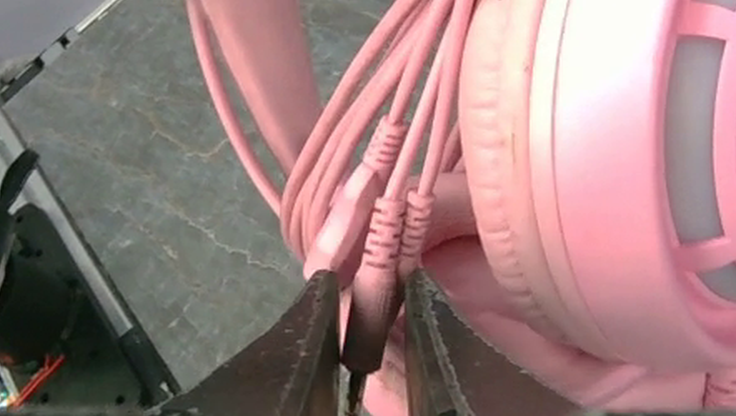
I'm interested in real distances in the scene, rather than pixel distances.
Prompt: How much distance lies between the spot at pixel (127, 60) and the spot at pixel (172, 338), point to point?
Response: 0.25 m or so.

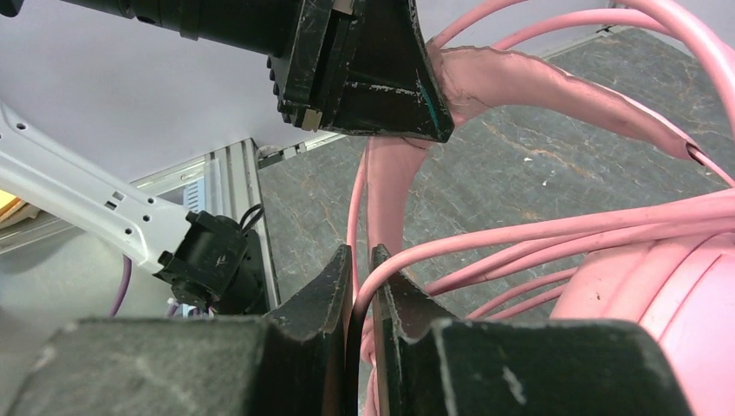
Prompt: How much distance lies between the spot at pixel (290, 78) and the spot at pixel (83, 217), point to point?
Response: 0.28 m or so.

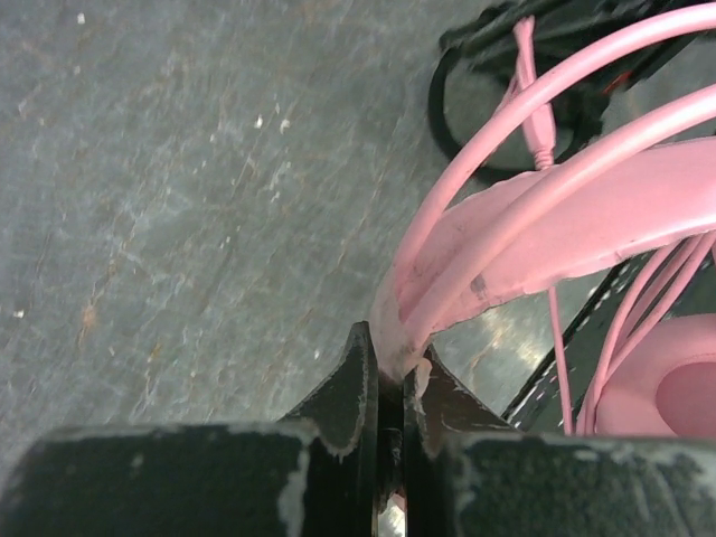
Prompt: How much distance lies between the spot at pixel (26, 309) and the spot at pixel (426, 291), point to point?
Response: 0.45 m or so.

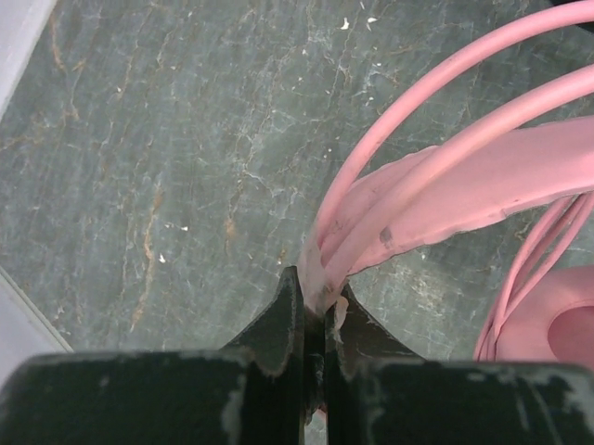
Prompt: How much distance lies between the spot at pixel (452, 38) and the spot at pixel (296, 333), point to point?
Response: 0.34 m or so.

